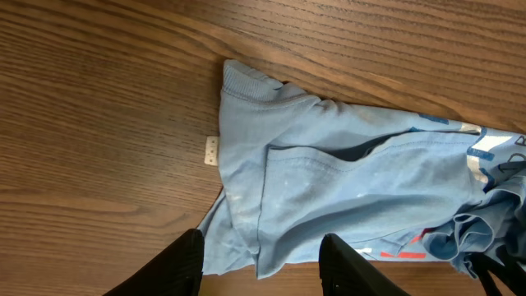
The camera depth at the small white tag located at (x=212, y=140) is 8.3 inches.
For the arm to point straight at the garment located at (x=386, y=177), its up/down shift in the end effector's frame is 2.0 inches down.
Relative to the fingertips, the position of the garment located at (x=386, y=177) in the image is higher.
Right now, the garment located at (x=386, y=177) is 6.7 inches from the gripper tips.
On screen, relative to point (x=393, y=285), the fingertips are higher.
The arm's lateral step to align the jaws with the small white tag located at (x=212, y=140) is 1.6 inches to the left.
